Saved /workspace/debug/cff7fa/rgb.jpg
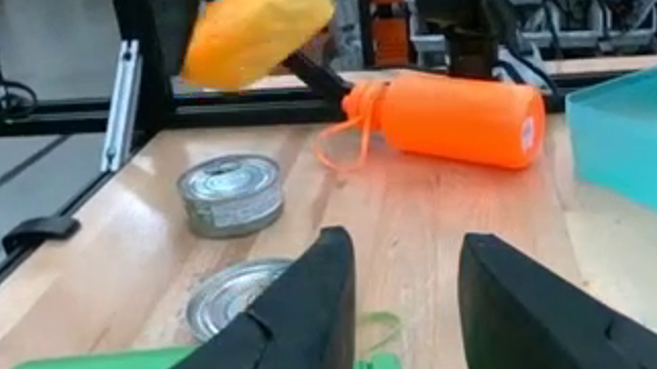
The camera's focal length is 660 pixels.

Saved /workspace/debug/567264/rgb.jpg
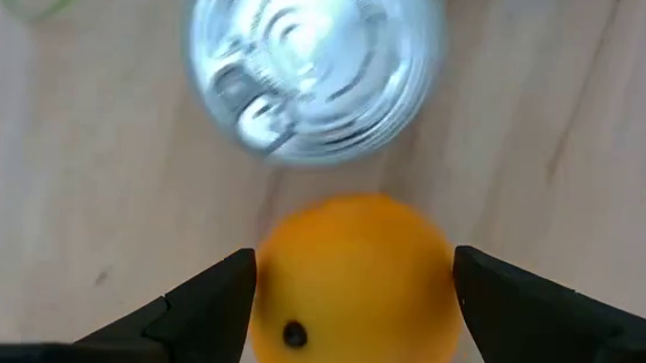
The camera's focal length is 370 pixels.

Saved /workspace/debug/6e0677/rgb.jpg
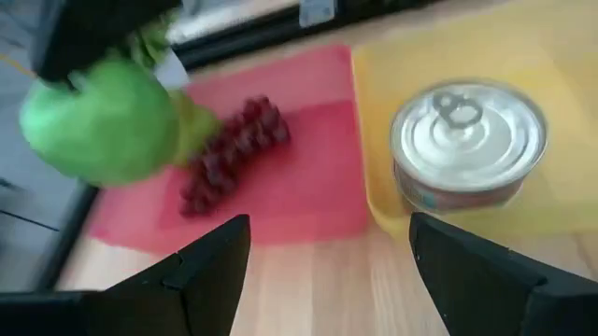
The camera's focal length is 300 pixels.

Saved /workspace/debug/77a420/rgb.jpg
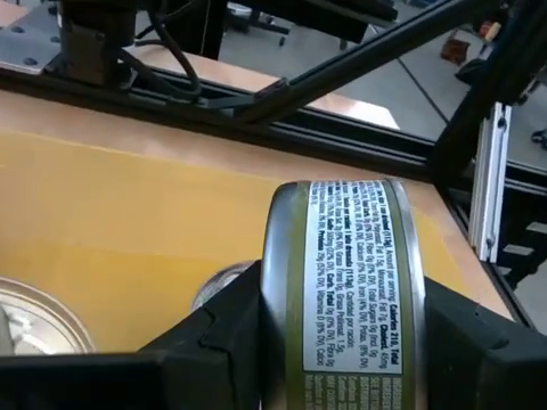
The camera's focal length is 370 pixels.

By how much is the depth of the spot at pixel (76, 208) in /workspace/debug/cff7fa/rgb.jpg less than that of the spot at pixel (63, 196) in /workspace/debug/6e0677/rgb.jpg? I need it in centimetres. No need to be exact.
144 cm

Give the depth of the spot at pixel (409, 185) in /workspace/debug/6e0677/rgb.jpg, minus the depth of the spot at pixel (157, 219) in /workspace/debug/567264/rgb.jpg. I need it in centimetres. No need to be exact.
3 cm

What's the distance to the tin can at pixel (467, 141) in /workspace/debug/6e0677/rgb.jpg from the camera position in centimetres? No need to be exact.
18 cm

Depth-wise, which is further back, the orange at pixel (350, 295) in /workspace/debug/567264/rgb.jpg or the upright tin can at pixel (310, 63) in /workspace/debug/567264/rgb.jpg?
the upright tin can

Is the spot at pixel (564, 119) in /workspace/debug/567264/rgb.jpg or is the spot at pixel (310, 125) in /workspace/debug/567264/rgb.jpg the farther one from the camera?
the spot at pixel (564, 119) in /workspace/debug/567264/rgb.jpg

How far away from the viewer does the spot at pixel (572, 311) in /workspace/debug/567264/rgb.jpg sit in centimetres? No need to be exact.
6 cm

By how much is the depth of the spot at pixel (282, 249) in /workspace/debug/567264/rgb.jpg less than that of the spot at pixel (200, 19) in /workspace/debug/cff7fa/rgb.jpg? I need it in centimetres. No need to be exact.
33 cm

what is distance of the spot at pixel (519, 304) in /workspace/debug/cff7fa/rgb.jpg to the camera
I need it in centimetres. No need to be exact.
8 cm

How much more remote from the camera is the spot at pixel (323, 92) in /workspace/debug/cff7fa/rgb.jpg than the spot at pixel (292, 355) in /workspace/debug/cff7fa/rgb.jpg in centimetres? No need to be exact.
65 cm

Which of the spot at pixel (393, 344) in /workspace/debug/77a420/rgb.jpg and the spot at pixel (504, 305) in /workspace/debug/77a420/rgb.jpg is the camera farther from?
the spot at pixel (504, 305) in /workspace/debug/77a420/rgb.jpg

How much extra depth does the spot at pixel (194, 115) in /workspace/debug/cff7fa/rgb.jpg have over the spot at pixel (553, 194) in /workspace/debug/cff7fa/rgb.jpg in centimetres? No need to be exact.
23 cm

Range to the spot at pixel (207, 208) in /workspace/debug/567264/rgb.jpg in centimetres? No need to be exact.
17 cm

